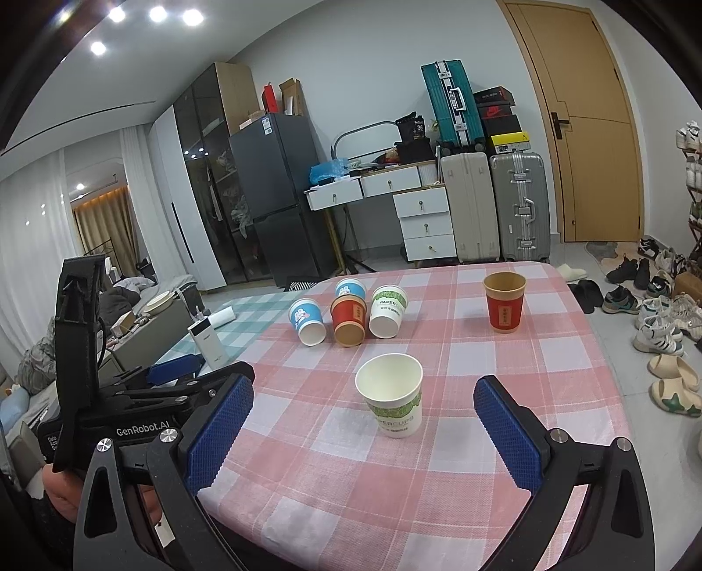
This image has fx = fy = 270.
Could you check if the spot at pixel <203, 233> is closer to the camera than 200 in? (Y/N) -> Y
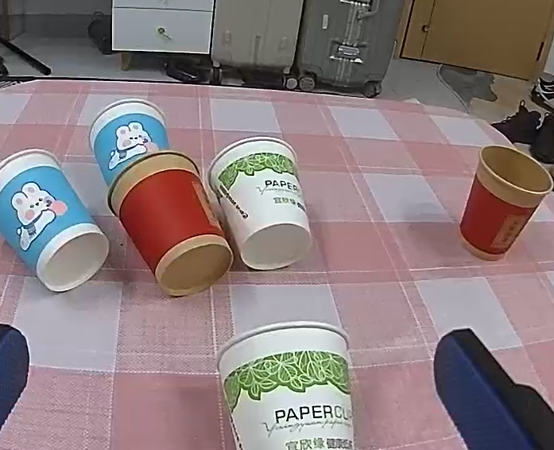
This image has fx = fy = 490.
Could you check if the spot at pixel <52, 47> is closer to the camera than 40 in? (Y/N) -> N
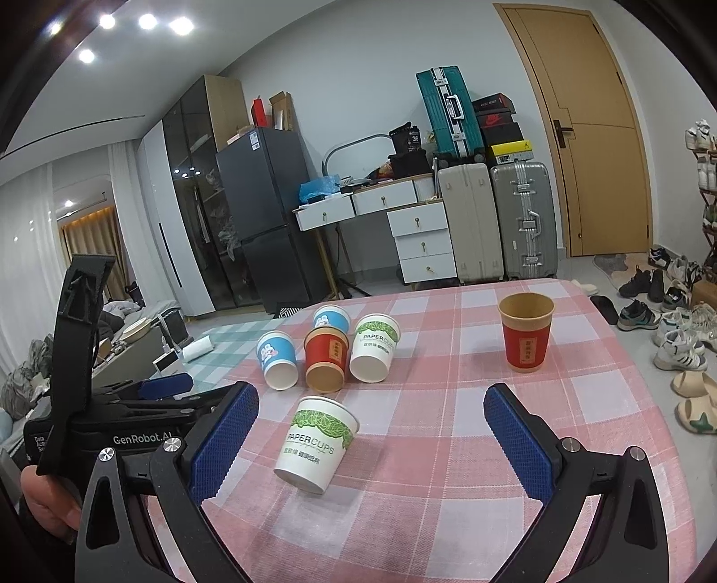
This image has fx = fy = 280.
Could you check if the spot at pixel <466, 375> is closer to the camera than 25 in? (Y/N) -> Y
